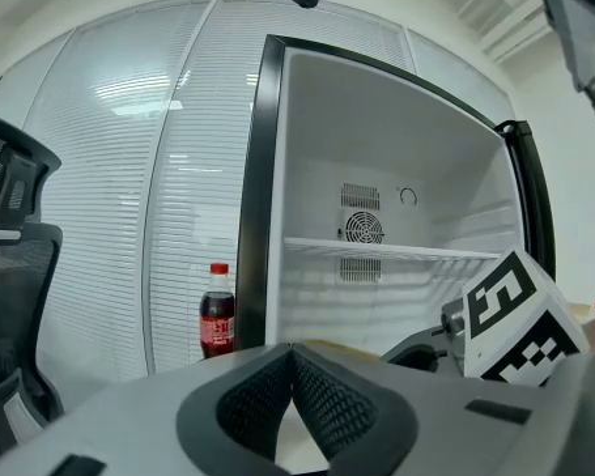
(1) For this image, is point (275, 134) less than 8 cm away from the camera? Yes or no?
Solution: No.
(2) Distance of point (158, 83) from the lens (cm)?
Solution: It's about 59.0 cm away.
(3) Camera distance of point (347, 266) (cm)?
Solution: Approximately 37.2 cm.
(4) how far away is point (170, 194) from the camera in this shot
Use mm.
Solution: Depth: 594 mm.
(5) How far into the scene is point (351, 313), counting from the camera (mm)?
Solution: About 360 mm from the camera.
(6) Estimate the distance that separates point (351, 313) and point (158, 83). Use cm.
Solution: Around 105.5 cm, point to point.
